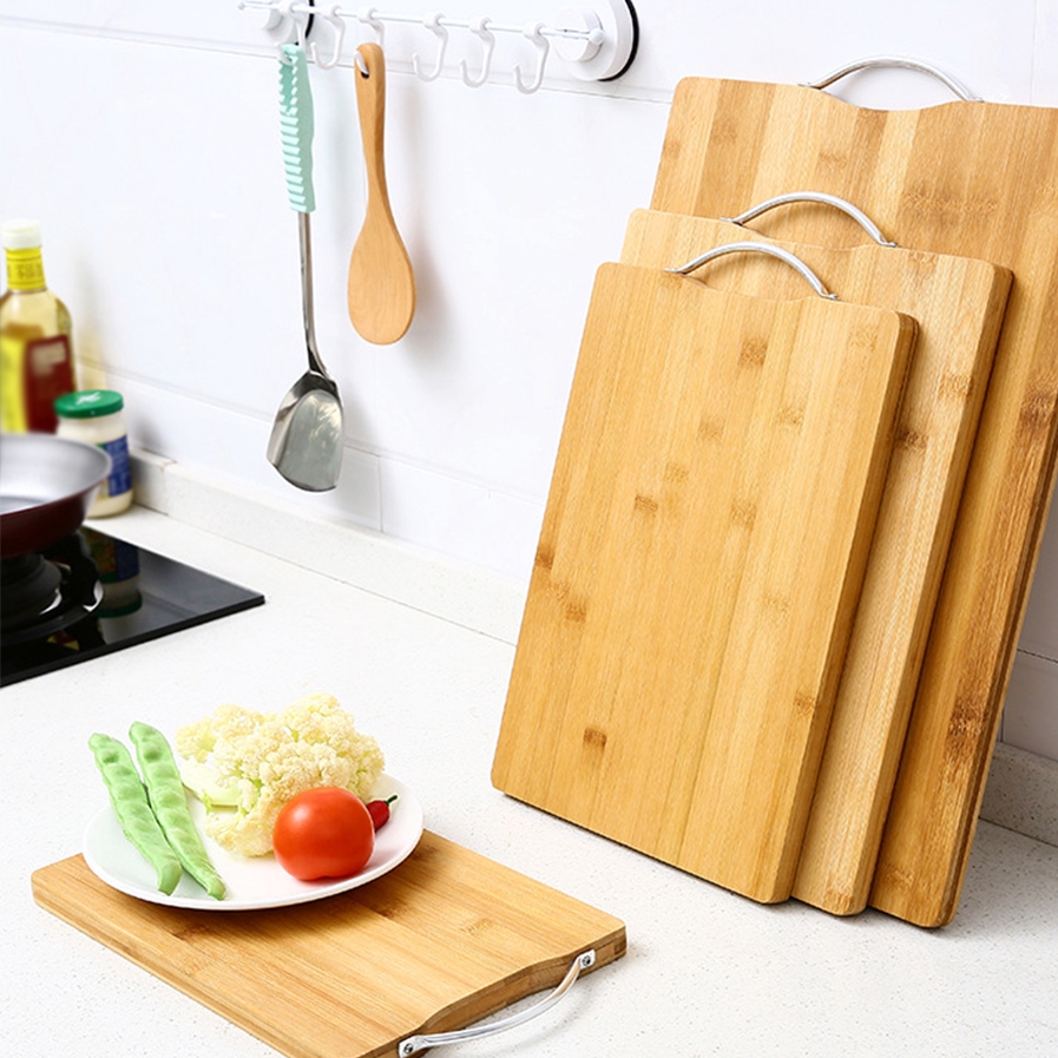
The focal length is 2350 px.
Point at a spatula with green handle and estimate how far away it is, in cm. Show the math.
Position in the image: (313, 392)
Edge pixels: (295, 45), (313, 491)
Span in the image = sqrt((313 - 295)**2 + (491 - 45)**2) = 446 px
Actual span ~ 35.2 cm
Distance from the camera = focal length * actual span / span in the image = 2350 * 35.2 / 446 = 185.5 cm
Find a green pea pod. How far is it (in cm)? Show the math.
Position in the image: (173, 807)
Edge pixels: (136, 722), (211, 897)
Span in the image = sqrt((211 - 136)**2 + (897 - 722)**2) = 190 px
Actual span ~ 11.2 cm
Distance from the camera = focal length * actual span / span in the image = 2350 * 11.2 / 190 = 138.5 cm
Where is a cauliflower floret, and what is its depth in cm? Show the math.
Position in the image: (270, 764)
Edge pixels: (190, 788), (372, 738)
Span in the image = sqrt((372 - 190)**2 + (788 - 738)**2) = 189 px
Actual span ~ 10.9 cm
Distance from the camera = focal length * actual span / span in the image = 2350 * 10.9 / 189 = 135.5 cm
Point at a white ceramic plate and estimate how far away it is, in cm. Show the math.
Position in the image: (247, 872)
Edge pixels: (96, 874), (416, 843)
Span in the image = sqrt((416 - 96)**2 + (874 - 843)**2) = 321 px
Actual span ~ 18.4 cm
Distance from the camera = focal length * actual span / span in the image = 2350 * 18.4 / 321 = 134.7 cm
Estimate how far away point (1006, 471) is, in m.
1.320
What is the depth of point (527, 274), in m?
1.670
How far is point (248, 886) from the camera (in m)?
1.330
